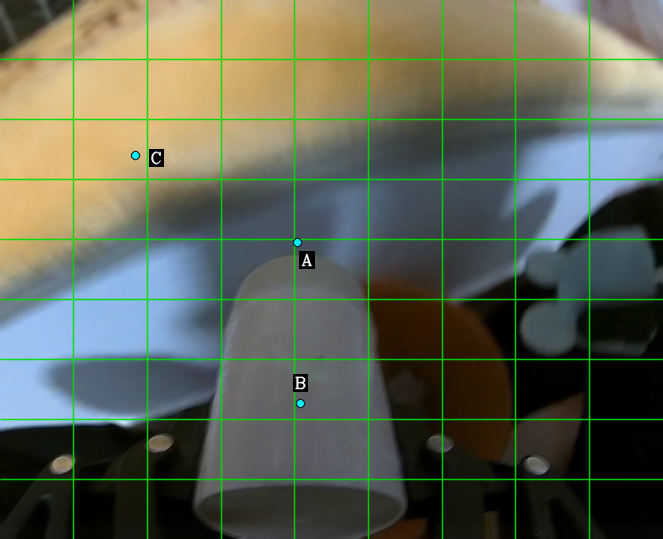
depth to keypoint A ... 23.9 cm
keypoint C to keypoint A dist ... 15.0 cm
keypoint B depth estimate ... 6.7 cm
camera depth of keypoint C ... 9.6 cm
